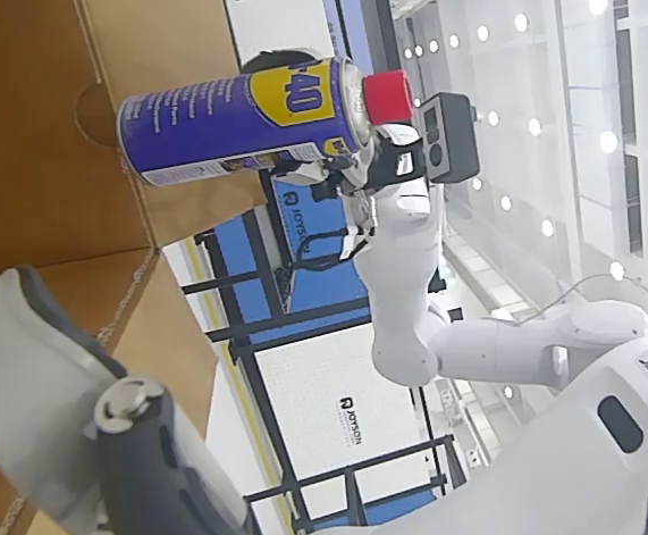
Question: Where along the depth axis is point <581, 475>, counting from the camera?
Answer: 42.8 cm

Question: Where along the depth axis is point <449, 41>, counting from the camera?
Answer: 679.5 cm

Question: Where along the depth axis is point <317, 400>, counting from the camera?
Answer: 376.8 cm

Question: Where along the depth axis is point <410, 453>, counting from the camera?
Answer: 178.3 cm

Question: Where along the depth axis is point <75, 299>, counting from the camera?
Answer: 42.2 cm

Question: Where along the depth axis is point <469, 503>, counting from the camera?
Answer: 50.7 cm

